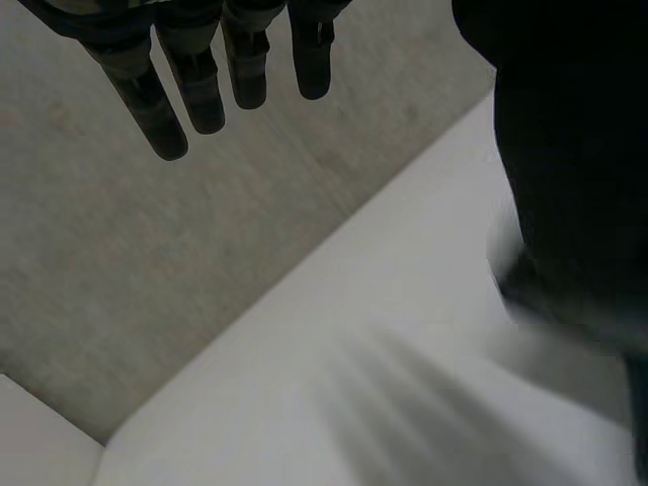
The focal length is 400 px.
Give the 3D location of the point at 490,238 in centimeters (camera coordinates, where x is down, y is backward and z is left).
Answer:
(-0.8, -39.5, -16.5)

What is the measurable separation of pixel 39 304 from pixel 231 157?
0.365 metres

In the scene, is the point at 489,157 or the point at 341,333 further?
the point at 489,157

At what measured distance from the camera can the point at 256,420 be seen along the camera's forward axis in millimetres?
401

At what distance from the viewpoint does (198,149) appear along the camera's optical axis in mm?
629

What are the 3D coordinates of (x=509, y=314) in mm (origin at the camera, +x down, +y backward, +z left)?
(52, -303, -141)

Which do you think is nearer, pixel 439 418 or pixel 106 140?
pixel 439 418

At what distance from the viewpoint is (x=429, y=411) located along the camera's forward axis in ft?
0.911

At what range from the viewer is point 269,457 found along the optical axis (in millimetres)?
343

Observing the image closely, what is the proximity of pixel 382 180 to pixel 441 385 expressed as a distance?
500mm

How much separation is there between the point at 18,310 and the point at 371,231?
0.539 metres

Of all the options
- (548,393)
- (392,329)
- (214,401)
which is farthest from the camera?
(214,401)

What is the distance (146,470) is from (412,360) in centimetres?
36.3

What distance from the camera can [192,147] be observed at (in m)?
0.626

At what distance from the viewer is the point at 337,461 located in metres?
0.293

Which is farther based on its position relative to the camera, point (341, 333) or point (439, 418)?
point (341, 333)

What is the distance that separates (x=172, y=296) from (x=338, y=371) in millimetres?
379

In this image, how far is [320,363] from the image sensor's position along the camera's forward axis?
1.343ft

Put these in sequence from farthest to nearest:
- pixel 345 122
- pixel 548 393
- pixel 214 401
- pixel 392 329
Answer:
pixel 345 122 → pixel 214 401 → pixel 392 329 → pixel 548 393

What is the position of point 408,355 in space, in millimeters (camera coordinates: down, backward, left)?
(93, -337, -71)

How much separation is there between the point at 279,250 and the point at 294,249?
25 mm

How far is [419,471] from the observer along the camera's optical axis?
246 millimetres

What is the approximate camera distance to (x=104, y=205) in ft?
1.963
